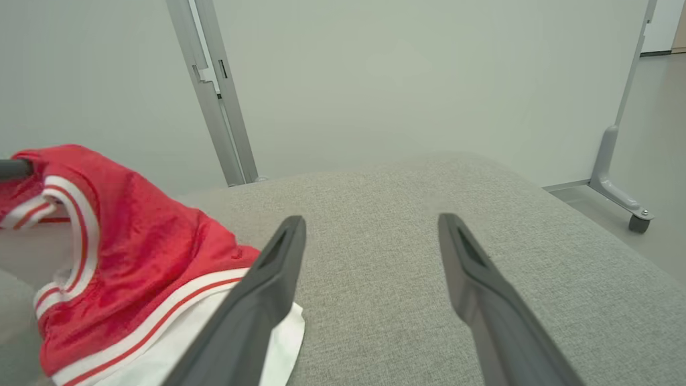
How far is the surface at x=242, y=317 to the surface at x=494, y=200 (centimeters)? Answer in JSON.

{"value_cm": 37.1}

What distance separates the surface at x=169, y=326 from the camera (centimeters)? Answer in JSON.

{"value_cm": 22.0}

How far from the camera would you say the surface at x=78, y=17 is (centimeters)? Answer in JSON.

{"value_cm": 58.6}

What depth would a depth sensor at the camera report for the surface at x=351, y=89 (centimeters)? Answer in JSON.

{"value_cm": 73.6}

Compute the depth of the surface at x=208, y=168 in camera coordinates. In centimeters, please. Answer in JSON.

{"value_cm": 76.0}

